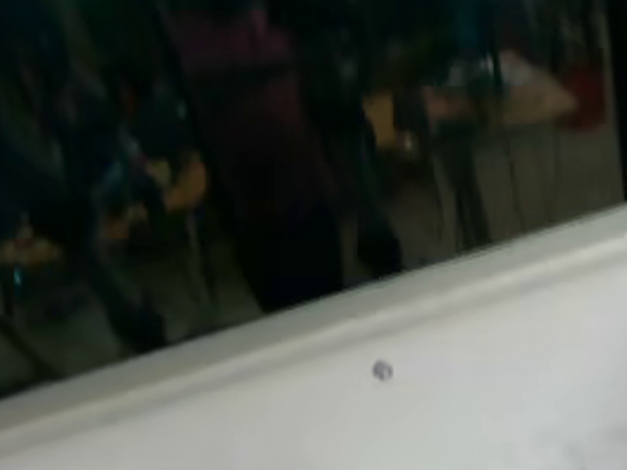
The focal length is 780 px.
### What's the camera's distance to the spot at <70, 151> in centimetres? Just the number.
67.8

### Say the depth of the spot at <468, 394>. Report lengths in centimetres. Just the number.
68.0

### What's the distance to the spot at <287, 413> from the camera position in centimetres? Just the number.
68.2

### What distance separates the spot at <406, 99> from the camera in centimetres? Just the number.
66.4

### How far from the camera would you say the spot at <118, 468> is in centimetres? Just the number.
69.7

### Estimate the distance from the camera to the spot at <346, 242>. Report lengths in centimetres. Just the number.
70.7

